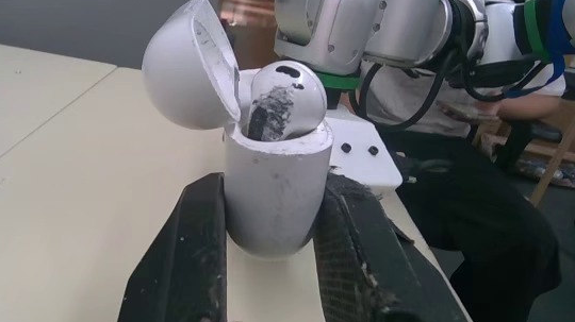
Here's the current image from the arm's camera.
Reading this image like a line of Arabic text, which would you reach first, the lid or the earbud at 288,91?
The earbud.
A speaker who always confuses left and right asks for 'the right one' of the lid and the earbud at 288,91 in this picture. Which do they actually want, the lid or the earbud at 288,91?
The lid.
